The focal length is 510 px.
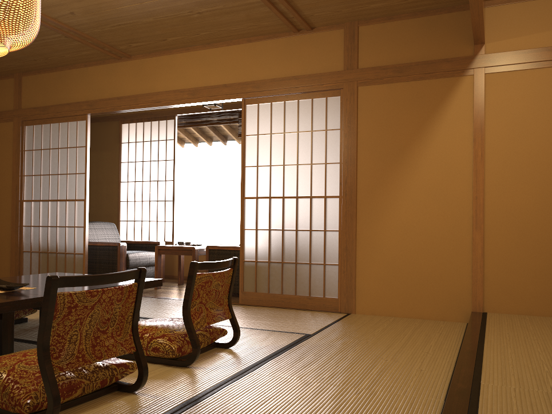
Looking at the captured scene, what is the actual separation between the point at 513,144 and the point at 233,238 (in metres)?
10.2

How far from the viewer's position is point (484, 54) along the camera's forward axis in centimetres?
396

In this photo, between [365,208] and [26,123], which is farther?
[26,123]

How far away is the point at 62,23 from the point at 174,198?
119 inches

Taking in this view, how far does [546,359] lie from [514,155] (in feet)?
6.07

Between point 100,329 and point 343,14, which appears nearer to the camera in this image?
point 100,329

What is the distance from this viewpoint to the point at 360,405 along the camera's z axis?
2066mm

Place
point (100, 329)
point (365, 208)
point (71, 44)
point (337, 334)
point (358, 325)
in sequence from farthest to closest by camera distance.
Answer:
point (71, 44) → point (365, 208) → point (358, 325) → point (337, 334) → point (100, 329)

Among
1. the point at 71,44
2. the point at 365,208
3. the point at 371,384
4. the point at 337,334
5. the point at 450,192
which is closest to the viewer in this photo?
the point at 371,384

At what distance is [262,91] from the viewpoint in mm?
4715

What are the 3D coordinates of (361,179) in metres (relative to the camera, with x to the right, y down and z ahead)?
(0.72, -0.23, 4.32)

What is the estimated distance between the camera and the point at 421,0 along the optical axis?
398 centimetres

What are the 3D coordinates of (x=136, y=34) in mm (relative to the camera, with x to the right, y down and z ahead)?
(-1292, -1600, 4732)

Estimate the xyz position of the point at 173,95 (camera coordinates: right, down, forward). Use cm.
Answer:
(-102, -112, 509)

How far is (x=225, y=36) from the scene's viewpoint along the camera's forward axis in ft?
15.7

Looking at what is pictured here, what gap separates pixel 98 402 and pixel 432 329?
245cm

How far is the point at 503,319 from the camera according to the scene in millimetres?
3566

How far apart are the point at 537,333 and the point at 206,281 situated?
2.07 meters

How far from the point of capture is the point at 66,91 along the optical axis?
5688mm

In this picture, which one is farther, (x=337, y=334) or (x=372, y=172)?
(x=372, y=172)

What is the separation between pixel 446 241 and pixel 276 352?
184cm

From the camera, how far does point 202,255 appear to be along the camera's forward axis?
6846 millimetres

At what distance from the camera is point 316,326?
12.1ft
